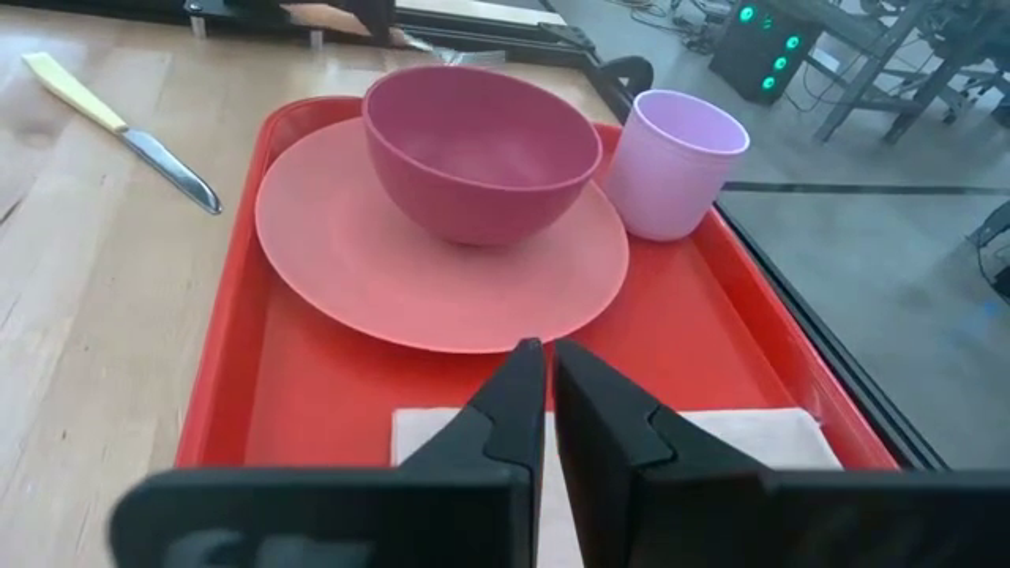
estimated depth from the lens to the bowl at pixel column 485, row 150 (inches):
15.0
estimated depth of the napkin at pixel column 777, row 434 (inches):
11.1
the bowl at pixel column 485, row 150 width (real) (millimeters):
142
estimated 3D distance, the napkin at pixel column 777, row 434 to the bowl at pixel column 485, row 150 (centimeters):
26.5
